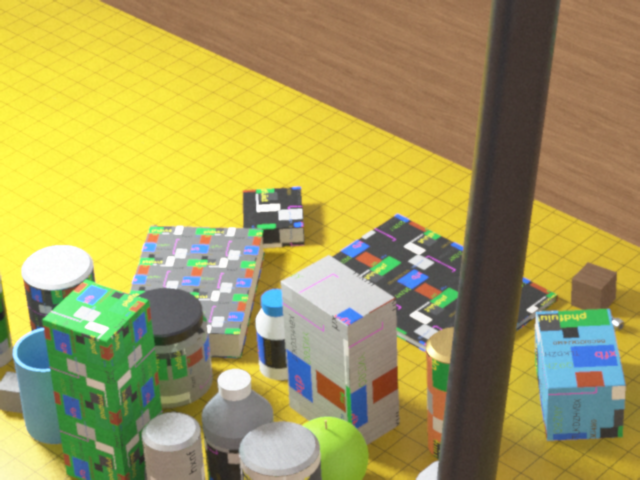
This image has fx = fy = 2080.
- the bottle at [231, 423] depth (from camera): 1.93 metres
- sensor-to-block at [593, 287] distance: 2.20 metres
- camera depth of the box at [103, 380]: 1.93 metres
